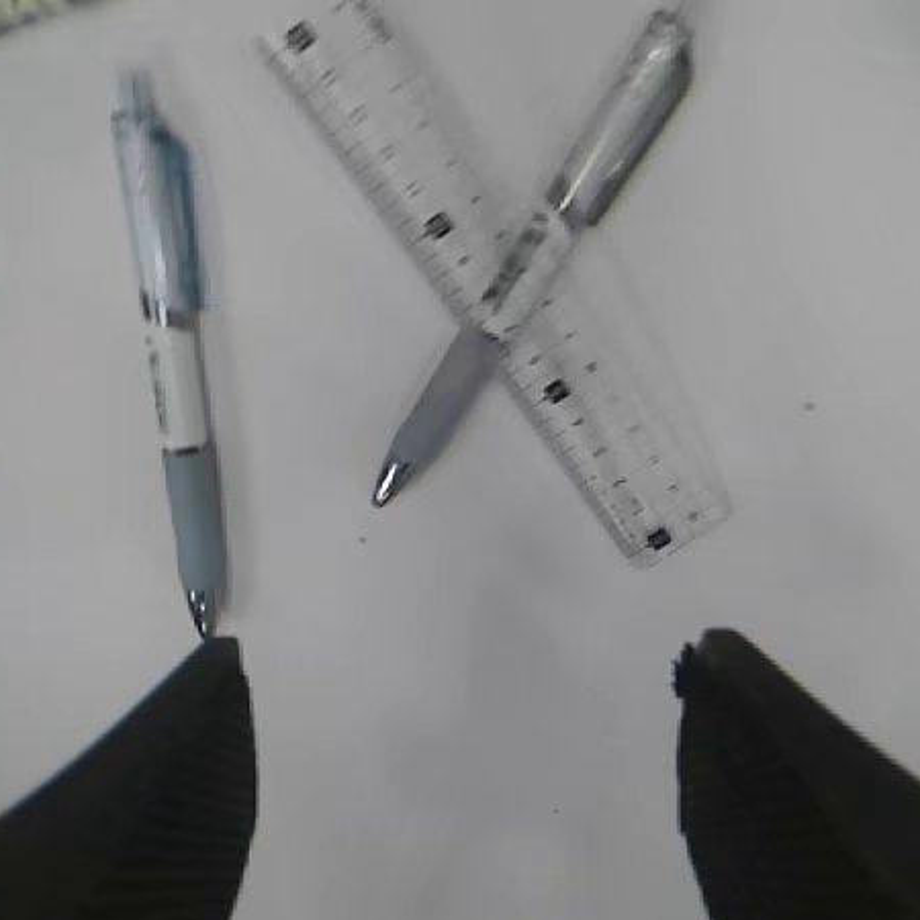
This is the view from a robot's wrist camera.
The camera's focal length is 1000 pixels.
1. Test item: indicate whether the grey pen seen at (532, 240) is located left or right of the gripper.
right
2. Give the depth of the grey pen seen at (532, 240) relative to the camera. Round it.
9 in
